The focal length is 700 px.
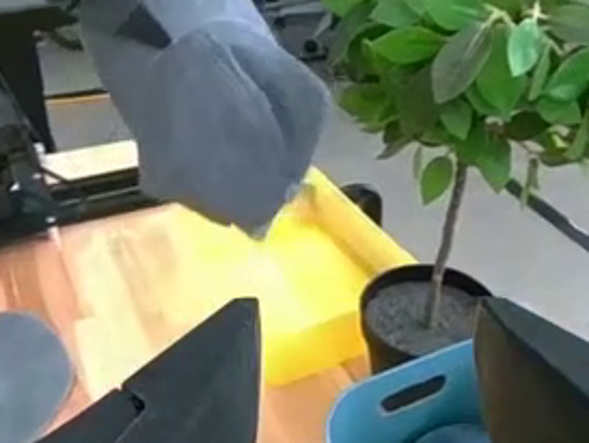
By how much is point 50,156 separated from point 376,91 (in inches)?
27.21

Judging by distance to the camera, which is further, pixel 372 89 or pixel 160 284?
pixel 160 284

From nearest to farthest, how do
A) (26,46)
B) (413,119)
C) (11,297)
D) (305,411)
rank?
(413,119) → (305,411) → (11,297) → (26,46)

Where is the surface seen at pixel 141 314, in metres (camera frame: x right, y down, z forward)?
(-0.158, 0.096, 0.736)

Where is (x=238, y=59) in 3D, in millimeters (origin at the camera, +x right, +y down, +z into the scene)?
(-40, -116, 504)

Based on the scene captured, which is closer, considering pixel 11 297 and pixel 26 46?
pixel 11 297

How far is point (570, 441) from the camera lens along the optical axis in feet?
0.247

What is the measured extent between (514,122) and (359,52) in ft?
0.333

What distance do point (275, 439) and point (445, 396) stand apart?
0.157 meters

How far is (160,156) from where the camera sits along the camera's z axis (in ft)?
1.782

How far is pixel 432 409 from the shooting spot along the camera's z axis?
537 millimetres

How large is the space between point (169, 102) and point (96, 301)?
31.0cm

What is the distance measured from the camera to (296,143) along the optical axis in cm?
51.4

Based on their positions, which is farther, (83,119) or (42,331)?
(83,119)

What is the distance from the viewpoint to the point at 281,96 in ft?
1.656

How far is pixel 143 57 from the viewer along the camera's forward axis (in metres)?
0.523

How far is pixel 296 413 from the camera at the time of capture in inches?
24.84

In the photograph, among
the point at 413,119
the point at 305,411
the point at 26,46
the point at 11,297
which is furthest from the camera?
the point at 26,46

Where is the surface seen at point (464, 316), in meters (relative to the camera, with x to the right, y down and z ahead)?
(0.148, 0.082, 0.608)

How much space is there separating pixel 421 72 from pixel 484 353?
1.010 ft

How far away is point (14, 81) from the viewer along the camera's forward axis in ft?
3.921

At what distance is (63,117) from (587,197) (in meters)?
2.078

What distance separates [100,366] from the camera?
675mm
